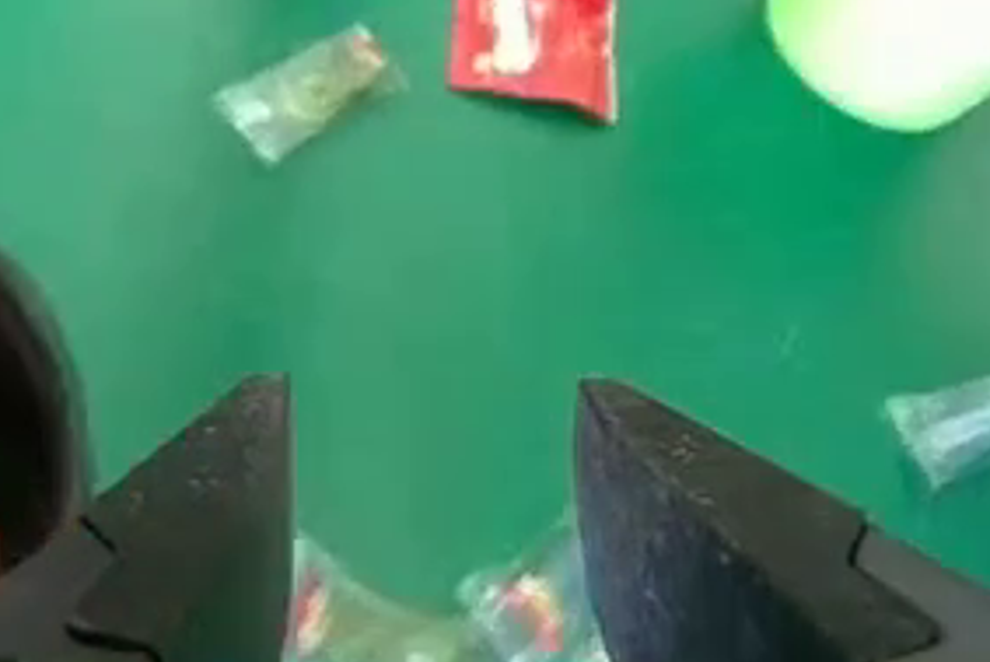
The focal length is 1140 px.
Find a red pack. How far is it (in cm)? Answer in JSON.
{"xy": [529, 26], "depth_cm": 49.0}
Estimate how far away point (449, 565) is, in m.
0.36
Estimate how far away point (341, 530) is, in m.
0.36
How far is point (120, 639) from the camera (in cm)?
6.0
